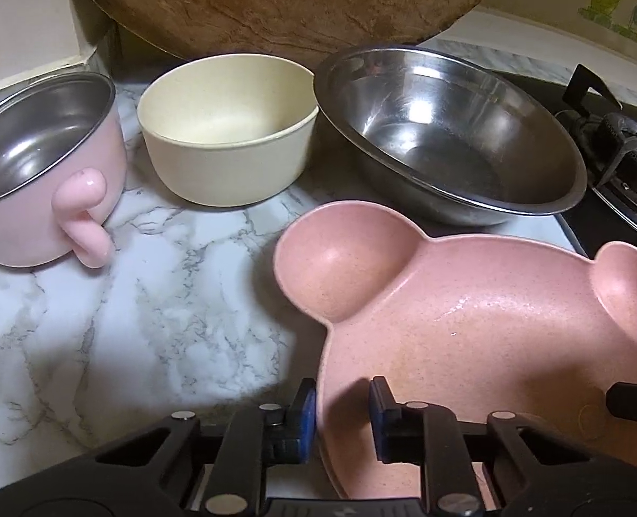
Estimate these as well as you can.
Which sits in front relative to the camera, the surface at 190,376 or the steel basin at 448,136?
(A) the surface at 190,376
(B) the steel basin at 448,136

(A)

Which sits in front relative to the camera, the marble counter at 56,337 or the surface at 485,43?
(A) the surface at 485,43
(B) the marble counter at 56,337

(B)

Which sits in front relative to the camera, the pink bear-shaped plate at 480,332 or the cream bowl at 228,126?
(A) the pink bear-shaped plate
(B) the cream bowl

(A)

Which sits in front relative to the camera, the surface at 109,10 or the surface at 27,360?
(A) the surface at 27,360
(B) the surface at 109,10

(A)

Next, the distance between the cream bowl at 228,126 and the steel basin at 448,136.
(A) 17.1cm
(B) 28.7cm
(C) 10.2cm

(A)

